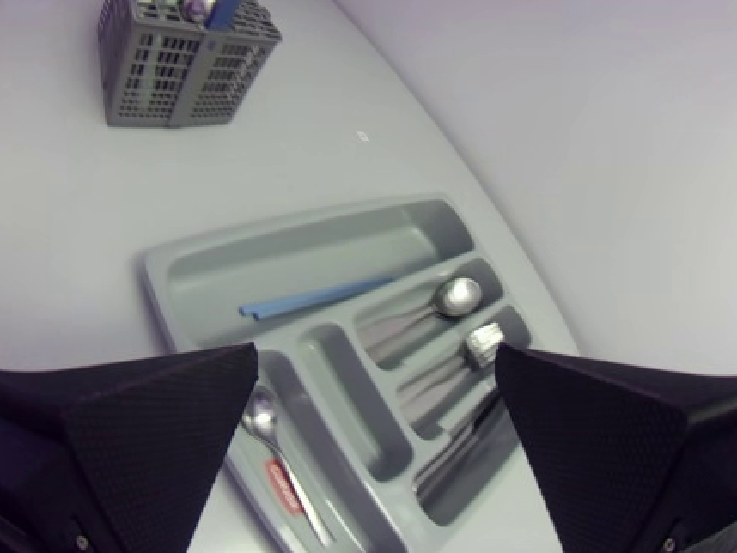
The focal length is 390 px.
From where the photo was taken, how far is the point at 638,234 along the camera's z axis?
1.785ft

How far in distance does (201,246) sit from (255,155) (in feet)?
0.555

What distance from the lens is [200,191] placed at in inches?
12.77

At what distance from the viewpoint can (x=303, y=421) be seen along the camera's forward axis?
26.0 centimetres

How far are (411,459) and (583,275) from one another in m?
0.525

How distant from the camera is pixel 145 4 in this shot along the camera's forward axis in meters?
0.218

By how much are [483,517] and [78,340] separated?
383 mm

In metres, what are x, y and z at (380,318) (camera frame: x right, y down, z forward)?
(0.011, 0.040, 0.370)

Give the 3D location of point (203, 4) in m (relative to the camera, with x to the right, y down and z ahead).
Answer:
(-0.134, -0.212, 0.233)

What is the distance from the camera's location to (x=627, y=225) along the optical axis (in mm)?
553

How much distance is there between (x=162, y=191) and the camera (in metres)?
0.299

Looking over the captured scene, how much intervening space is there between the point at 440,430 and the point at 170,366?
0.270 m

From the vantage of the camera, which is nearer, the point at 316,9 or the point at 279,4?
the point at 279,4

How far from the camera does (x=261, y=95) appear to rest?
0.451 meters

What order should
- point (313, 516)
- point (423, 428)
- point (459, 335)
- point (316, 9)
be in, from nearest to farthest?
point (313, 516), point (423, 428), point (459, 335), point (316, 9)

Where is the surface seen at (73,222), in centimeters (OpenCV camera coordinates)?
(-22.6, -3.7, 23.4)

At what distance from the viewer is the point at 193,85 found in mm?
298

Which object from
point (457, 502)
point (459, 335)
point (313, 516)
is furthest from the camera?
point (459, 335)

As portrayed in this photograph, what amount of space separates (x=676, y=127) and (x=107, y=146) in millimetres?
762

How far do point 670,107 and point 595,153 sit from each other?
166 millimetres

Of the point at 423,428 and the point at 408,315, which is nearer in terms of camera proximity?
the point at 423,428

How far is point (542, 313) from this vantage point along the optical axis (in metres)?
0.603
